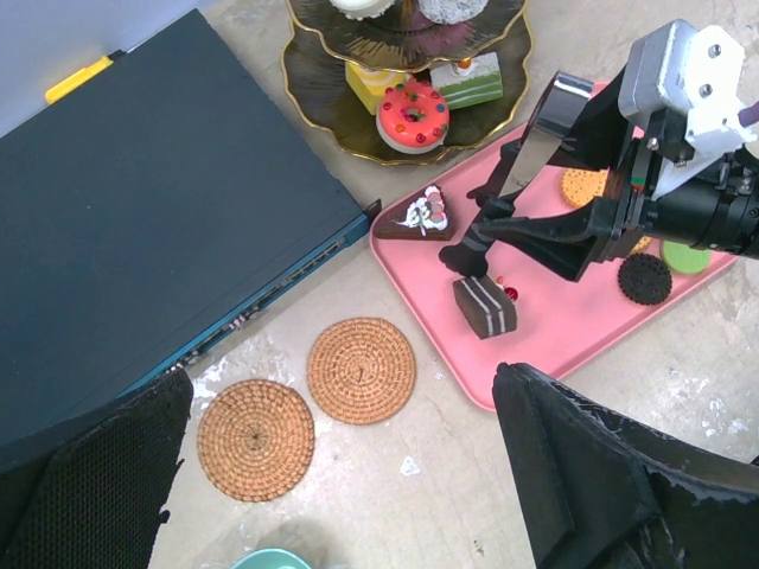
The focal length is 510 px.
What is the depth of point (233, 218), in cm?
46.7
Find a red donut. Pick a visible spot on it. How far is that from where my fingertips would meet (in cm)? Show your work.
Where the fingertips would meet: at (350, 375), depth ≈ 14.8 cm
Red donut: at (413, 113), depth ≈ 46.8 cm
Forward = object depth − fingertip depth = 46.8 − 14.8 = 32.0 cm
Right of the fingertips ≈ 4.1 cm
Down from the fingertips ≈ -18.7 cm
Distance = √(forward² + right² + down²) = √(32.0² + 4.1² + (-18.7)²) = 37.3 cm
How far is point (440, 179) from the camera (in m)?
0.50
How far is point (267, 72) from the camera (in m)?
0.54
